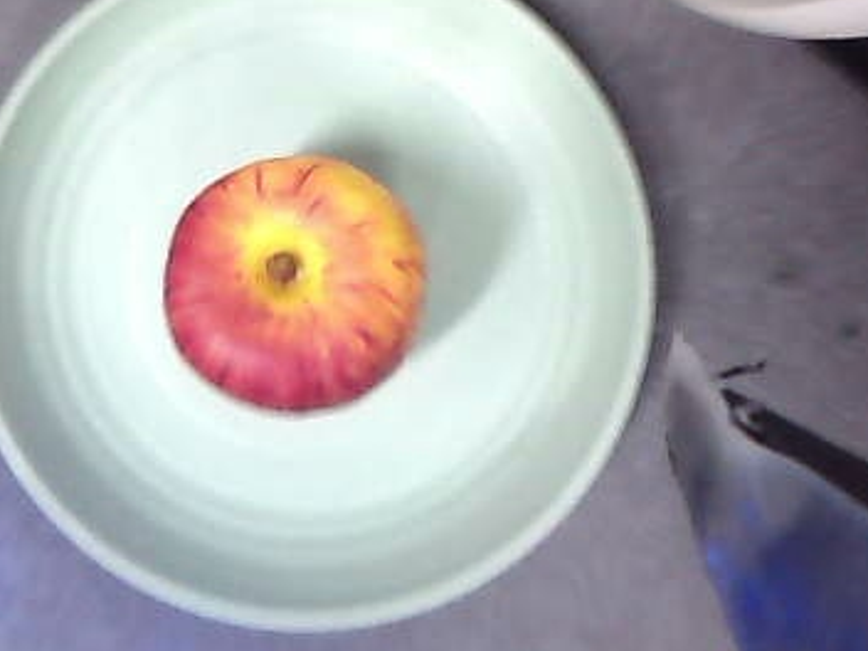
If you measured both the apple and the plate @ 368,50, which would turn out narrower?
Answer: the apple
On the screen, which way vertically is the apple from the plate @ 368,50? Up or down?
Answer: down
